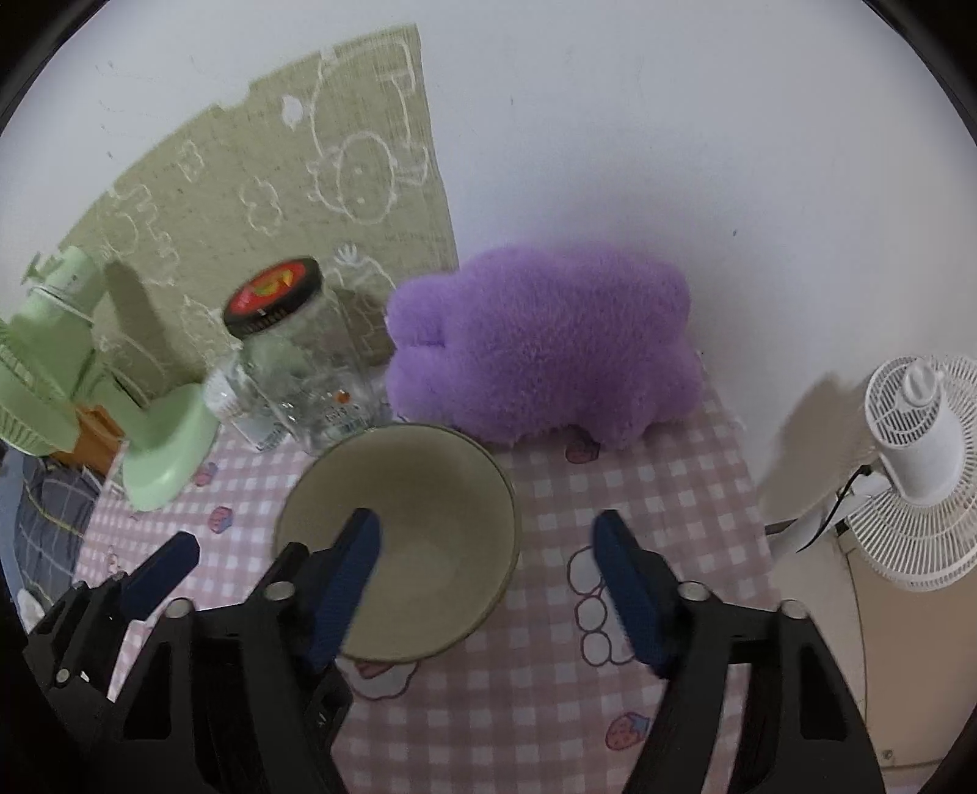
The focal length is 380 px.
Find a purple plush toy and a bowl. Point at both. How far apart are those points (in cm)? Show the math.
Purple plush toy: at (513, 346), depth: about 22.1 cm
Bowl: at (443, 500), depth: about 19.7 cm
Offset in the image plane: about 9.5 cm
Depth offset = 22.1 - 19.7 = 2.4 cm
Straight-line distance = sqrt(offset in the image plane^2 + depth offset^2) = sqrt(9.5^2 + 2.4^2) = 9.8 cm
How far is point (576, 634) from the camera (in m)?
0.182
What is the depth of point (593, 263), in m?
0.222
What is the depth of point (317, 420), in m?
0.251
